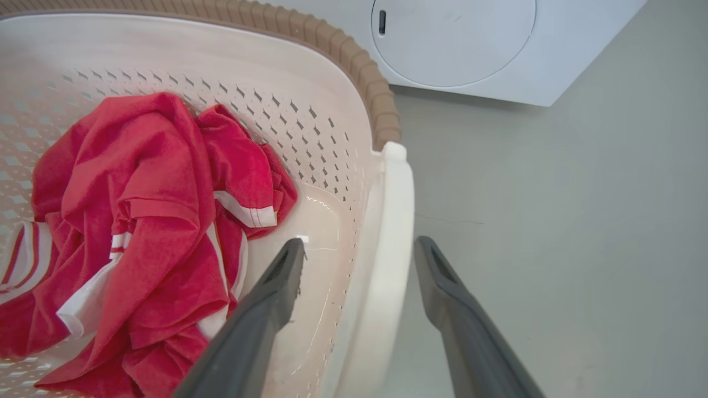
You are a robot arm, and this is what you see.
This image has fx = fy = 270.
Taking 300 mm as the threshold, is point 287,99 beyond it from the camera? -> No.
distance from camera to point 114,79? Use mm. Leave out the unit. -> 154
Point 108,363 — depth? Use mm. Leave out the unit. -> 145
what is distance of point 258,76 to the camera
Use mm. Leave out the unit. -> 136
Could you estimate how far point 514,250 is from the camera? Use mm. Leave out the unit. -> 205
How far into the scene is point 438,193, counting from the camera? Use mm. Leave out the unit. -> 219
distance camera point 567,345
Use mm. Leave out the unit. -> 183
